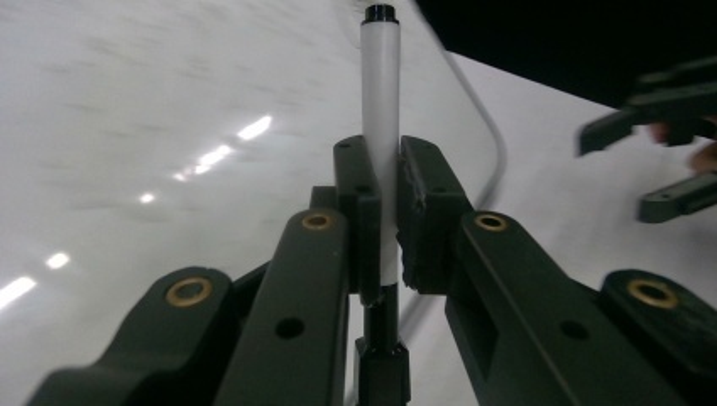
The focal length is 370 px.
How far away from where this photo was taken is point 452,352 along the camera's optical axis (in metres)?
0.24

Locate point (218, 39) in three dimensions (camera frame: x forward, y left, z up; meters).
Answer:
(0.192, 0.073, 0.086)

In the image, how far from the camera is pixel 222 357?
0.06m

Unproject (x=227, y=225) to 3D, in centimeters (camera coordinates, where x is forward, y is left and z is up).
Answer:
(17.5, 6.3, -1.1)

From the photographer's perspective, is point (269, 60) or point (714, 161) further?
point (714, 161)

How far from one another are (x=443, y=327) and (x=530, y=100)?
320 mm

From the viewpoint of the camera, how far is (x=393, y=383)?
105mm

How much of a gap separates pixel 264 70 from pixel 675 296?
0.20 metres

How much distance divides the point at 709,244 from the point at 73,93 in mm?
450

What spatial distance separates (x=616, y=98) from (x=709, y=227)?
10.75 inches

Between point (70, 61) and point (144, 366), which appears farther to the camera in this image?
point (70, 61)

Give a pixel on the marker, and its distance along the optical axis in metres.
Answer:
(381,127), 0.105 metres

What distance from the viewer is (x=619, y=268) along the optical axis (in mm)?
287

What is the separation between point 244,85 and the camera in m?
0.20

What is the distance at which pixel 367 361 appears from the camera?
105 mm

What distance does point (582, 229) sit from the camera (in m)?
0.31

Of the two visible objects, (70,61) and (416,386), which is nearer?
(70,61)

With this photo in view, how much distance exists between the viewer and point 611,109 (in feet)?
1.44
